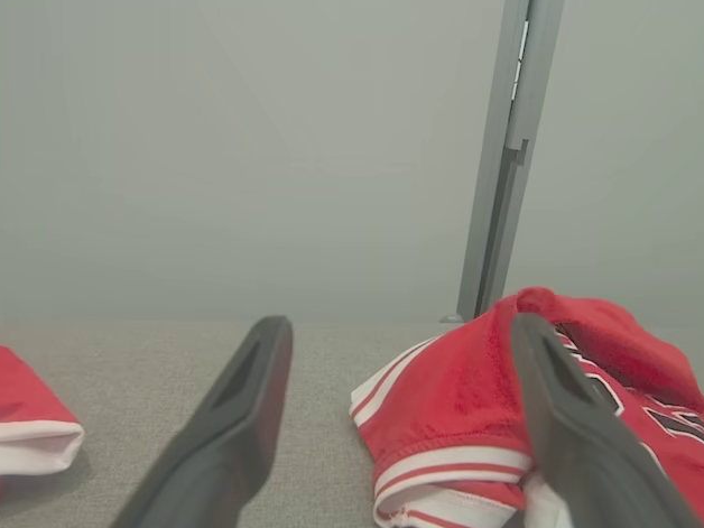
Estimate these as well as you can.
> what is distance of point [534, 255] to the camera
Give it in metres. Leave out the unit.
0.787
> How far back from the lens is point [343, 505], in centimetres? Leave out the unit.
28.3
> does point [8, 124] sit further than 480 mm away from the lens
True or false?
true
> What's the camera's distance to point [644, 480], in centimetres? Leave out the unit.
6.7
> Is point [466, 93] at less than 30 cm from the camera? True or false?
false
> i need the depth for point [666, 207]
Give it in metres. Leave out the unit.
0.762
